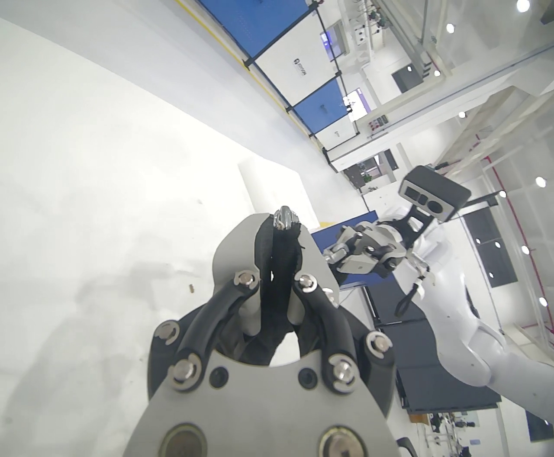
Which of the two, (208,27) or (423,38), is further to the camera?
(423,38)

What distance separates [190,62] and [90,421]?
7.381 feet

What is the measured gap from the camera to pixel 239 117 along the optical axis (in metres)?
2.121

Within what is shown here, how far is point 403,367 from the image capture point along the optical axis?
333.0 cm

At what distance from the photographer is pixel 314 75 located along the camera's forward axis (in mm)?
3520

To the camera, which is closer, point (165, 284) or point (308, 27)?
point (165, 284)

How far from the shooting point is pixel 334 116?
4.432 meters

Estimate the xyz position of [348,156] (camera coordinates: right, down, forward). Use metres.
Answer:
(2.041, -1.851, 5.004)

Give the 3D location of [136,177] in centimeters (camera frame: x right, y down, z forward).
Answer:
(-15.4, -6.6, 24.3)

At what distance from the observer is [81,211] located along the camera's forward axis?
7.14 inches

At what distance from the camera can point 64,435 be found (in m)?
0.117

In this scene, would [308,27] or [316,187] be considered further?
[316,187]

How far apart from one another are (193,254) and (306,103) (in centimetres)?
459.6

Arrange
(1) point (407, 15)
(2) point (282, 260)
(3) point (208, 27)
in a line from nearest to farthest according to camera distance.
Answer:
(2) point (282, 260) < (3) point (208, 27) < (1) point (407, 15)

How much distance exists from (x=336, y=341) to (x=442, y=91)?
558.4cm

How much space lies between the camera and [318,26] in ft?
8.988

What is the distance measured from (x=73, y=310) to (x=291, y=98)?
4549 mm

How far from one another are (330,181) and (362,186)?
1.946m

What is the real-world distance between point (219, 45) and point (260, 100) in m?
0.826

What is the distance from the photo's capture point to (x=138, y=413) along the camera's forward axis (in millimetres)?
159

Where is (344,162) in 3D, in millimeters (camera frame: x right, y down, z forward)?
(2007, -1758, 5144)

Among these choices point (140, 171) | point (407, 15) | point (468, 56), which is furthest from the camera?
point (407, 15)

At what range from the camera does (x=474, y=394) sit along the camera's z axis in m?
2.750
